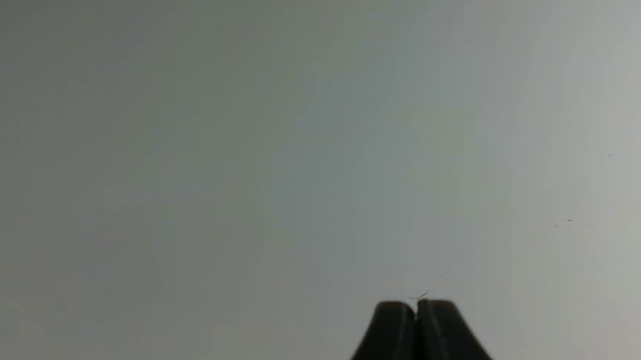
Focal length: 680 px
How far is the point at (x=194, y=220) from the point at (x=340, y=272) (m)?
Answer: around 0.086 m
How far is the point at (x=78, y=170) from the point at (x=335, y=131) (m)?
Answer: around 0.142 m
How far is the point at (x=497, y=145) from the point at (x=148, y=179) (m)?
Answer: around 0.200 m
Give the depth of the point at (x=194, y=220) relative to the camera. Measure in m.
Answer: around 0.387 m
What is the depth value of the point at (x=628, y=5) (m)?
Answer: around 0.409 m
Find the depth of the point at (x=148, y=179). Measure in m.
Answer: around 0.391 m
